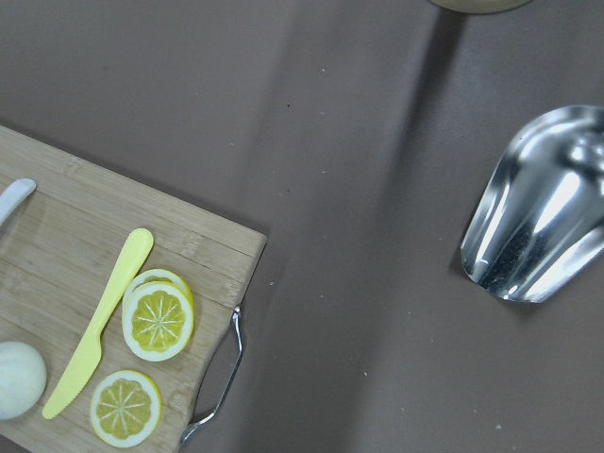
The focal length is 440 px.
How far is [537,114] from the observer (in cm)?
35.5

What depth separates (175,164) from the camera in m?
0.40

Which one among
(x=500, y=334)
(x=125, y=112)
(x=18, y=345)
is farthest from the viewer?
(x=125, y=112)

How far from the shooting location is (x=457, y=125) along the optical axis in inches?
14.29

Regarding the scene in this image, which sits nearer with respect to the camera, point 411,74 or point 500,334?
point 500,334

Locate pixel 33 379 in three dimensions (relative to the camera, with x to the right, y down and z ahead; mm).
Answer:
(-218, 126, 352)

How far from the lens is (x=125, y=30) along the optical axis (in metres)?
0.42

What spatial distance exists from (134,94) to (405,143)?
256 mm

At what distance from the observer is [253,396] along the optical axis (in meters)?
0.36

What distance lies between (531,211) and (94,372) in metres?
0.37

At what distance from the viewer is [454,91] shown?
368 millimetres

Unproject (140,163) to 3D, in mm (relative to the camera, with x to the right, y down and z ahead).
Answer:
(-149, -56, 400)

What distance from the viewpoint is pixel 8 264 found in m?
0.39

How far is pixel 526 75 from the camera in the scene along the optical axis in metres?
0.36

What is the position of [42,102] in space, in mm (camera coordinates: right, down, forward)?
(-254, -120, 425)

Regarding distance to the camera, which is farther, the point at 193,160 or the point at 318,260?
the point at 193,160

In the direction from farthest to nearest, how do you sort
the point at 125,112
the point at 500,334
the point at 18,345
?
the point at 125,112, the point at 18,345, the point at 500,334

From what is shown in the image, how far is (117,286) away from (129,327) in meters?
0.04

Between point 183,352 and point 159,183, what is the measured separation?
151 mm

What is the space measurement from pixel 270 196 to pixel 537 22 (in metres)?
0.27

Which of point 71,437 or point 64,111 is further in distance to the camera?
point 64,111

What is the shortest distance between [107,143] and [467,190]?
0.33 m

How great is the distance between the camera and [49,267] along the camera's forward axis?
37.9cm
